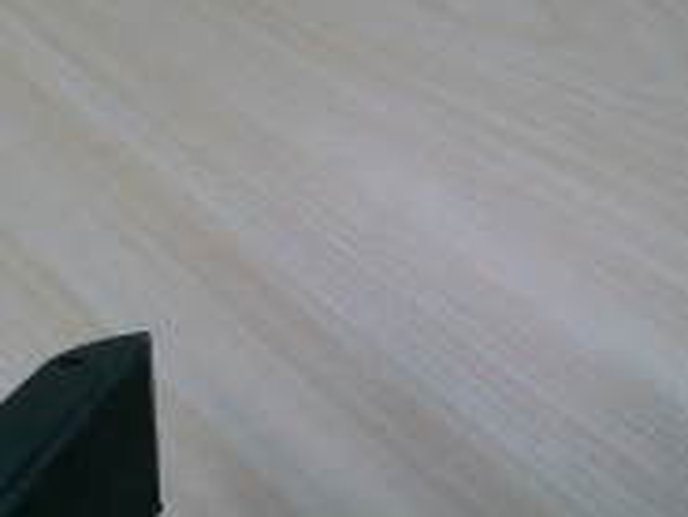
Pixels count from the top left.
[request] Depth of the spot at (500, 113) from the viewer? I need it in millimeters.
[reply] 185 millimeters
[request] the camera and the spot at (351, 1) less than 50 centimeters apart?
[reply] yes
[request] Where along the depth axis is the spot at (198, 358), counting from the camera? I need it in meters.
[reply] 0.153 meters
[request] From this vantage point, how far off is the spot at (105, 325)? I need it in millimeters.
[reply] 160 millimeters
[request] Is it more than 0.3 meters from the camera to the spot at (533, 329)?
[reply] no
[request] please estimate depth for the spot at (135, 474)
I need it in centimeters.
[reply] 9.0 centimeters
